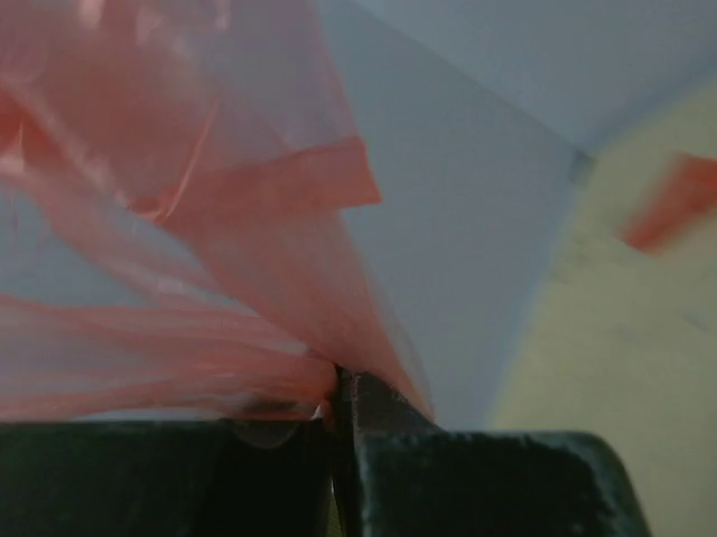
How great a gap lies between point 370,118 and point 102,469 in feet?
2.18

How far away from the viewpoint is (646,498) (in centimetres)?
34.5

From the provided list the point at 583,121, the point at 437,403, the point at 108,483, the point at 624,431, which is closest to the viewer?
the point at 108,483

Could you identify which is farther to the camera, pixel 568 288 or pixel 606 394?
pixel 568 288

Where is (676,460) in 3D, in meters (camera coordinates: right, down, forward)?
(0.245, 0.149, 0.341)

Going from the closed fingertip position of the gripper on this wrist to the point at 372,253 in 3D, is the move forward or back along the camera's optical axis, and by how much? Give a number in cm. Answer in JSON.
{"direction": "forward", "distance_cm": 45.5}

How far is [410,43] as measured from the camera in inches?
27.35

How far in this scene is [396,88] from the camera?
66.9cm

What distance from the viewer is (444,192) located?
2.122 ft

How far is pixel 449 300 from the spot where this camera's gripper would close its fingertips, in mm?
480

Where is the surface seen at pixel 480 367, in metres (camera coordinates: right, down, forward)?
(0.157, 0.131, 0.598)

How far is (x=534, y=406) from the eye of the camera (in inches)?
21.75

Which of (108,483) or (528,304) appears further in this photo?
(528,304)

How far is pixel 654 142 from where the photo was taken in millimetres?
638

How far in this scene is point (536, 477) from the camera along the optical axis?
0.104 ft

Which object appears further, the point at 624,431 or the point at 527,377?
the point at 527,377

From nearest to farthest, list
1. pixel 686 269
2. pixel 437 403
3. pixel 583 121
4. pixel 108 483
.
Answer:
pixel 108 483
pixel 686 269
pixel 437 403
pixel 583 121

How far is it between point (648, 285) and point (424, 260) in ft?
0.89

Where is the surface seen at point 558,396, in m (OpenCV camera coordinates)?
(0.231, 0.149, 0.519)

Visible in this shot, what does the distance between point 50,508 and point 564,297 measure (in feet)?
2.25

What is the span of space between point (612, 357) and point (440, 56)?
520mm

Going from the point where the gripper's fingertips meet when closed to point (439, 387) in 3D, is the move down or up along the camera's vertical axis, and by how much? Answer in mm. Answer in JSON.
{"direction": "down", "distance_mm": 130}

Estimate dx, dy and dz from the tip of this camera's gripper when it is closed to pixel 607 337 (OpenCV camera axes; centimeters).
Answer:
(28.7, 5.1, 35.1)

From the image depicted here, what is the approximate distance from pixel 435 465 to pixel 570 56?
70.3 centimetres

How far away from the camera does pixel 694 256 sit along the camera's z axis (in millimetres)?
445

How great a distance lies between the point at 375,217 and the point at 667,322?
1.194 ft

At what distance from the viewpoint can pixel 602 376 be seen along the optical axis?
0.47 meters
